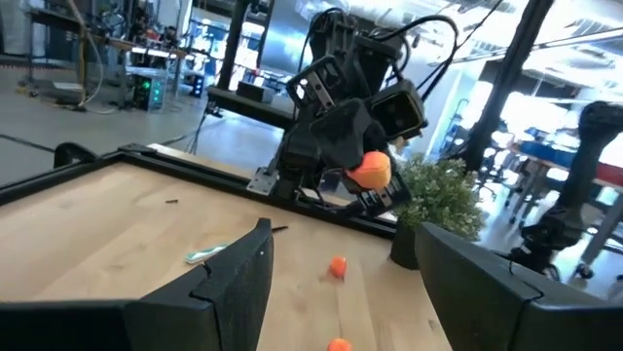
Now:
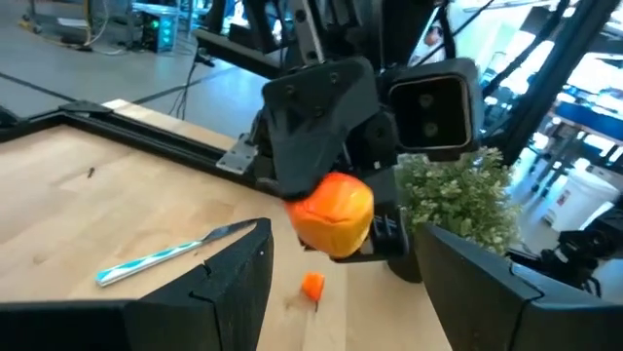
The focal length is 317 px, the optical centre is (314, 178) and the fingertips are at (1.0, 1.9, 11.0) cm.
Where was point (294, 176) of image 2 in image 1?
[350, 159]
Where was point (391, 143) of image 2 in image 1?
[382, 137]
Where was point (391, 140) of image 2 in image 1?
[382, 135]
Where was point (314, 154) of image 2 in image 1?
[355, 147]
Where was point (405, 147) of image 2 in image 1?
[389, 136]
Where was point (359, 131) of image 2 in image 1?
[366, 134]
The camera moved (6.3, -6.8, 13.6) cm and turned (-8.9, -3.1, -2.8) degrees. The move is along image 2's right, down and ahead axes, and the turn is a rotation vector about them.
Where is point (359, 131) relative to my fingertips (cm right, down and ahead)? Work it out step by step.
Match in image 1: (366, 134)
Lens distortion: small
Corrected for the turn = (366, 134) rotated by (8.9, 3.1, 2.8) degrees = (389, 85)
Shift in y = 85 - 131 = -46 px
Pixels from centre = 85 - 178 = -93 px
Depth = (focal length × move down - pixels from centre × move ahead) / shift = (317 × (-6.8) - (-93) × 13.6) / (-46) = (-2155.6 - (-1264.8)) / (-46) = -890.8 / (-46) = 19.4 cm
Right of the camera = (x - centre x) × depth / focal length = (359 - 314) × 19.4 / 317 = 2.8 cm
Down from the camera = (y - centre y) × depth / focal length = (131 - 178) × 19.4 / 317 = -2.9 cm
Offset = (right, down, depth) - fingertips = (2.8, -2.9, 19.4) - (1.0, 1.9, 11.0) = (1.8, -4.8, 8.4) cm
Between the fingers? no
